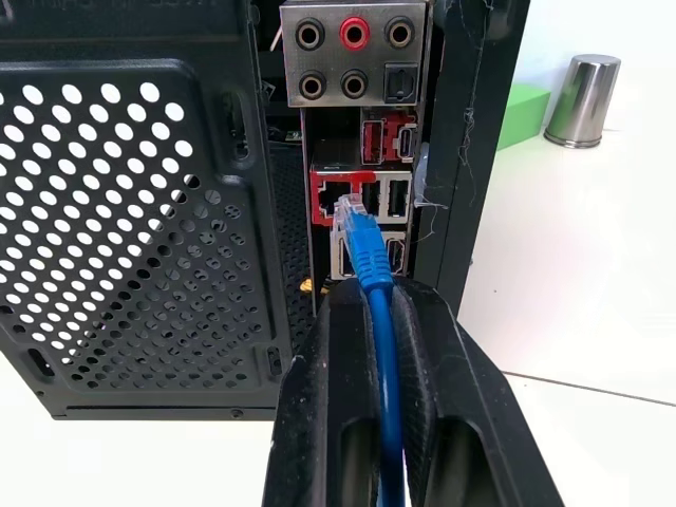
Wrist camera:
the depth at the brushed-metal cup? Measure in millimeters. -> 441 millimetres.
